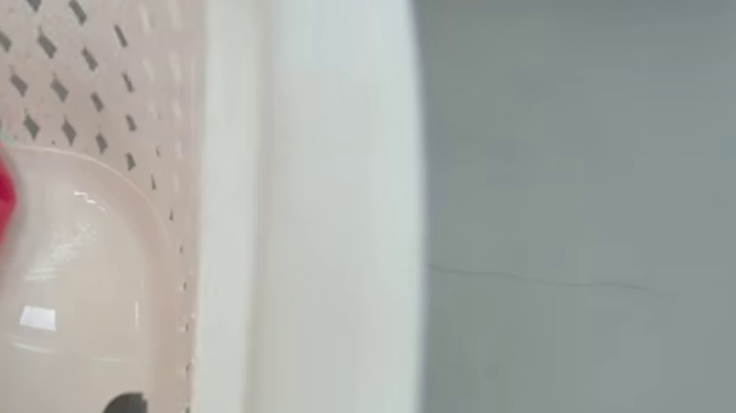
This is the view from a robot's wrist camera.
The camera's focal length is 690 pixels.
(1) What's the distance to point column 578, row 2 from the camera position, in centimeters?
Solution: about 23.1cm
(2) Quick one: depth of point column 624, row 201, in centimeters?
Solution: about 21.3cm
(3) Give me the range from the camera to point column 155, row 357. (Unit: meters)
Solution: about 0.164m
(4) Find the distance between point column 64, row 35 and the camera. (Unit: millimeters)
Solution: about 123mm
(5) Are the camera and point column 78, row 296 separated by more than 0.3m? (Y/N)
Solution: N
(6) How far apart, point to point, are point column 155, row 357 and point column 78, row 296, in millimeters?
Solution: about 26mm
